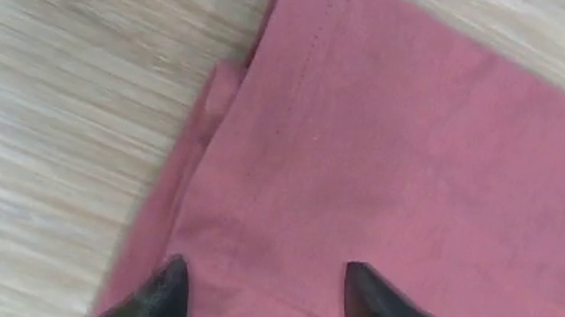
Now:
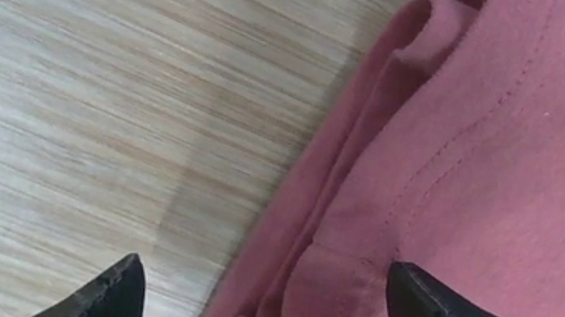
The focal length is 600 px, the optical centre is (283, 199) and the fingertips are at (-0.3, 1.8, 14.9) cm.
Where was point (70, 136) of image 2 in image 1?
[22, 198]
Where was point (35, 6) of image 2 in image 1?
out of view
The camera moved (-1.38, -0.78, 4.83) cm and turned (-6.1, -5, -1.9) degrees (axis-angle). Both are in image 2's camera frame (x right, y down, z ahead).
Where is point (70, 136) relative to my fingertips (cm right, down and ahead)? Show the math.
Match in image 1: (22, 198)
Lens distortion: small, but the parallax is too slight for a reliable depth
Estimated depth ≈ 14.9 cm
Right of the camera = (x − centre x) × depth ÷ focal length = (70 − 283) × 14.9 ÷ 600 = -5.3 cm
Down from the camera = (y − centre y) × depth ÷ focal length = (136 − 199) × 14.9 ÷ 600 = -1.6 cm
Offset = (right, down, depth) − fingertips = (-5.3, -1.6, 14.9) − (-0.3, 1.8, 14.9) = (-5.0, -3.4, 0.0) cm
Would the fingertips close on that exact spot? no
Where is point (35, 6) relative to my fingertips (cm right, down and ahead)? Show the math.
Match in image 1: out of view, so can't triangulate
Estimated depth ≈ 13.9 cm
Right of the camera = (x − centre x) × depth ÷ focal length = (35 − 283) × 13.9 ÷ 600 = -5.7 cm
Down from the camera = (y − centre y) × depth ÷ focal length = (6 − 199) × 13.9 ÷ 600 = -4.5 cm
Offset = (right, down, depth) − fingertips = (-5.7, -4.5, 13.9) − (-0.3, 1.8, 14.9) = (-5.4, -6.3, -1.0) cm
Would the fingertips close on that exact spot? no
